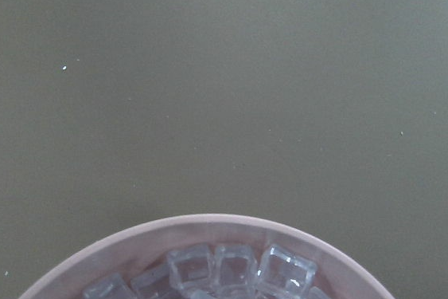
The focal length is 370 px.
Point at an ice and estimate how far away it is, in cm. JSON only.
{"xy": [286, 274], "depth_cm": 18.1}
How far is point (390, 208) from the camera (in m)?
0.261
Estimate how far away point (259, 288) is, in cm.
18.7
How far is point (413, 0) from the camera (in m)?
0.289
